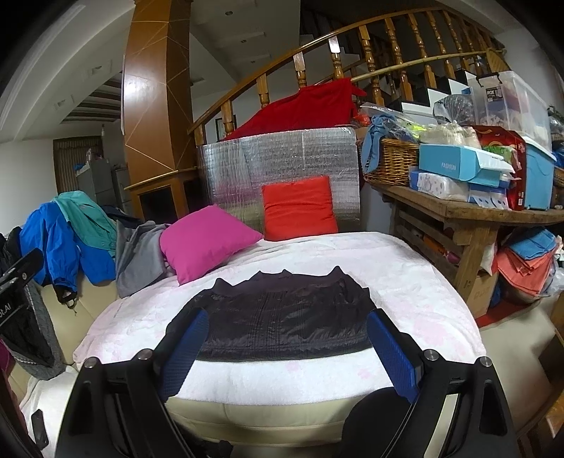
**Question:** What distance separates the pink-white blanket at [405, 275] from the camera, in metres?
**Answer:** Roughly 0.637 m.

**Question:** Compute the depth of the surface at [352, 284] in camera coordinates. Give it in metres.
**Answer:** Roughly 0.565 m.

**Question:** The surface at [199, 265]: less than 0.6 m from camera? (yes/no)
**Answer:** No.

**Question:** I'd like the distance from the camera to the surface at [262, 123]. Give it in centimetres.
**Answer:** Roughly 114.3 cm.

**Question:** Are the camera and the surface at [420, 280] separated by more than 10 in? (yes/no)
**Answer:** Yes.

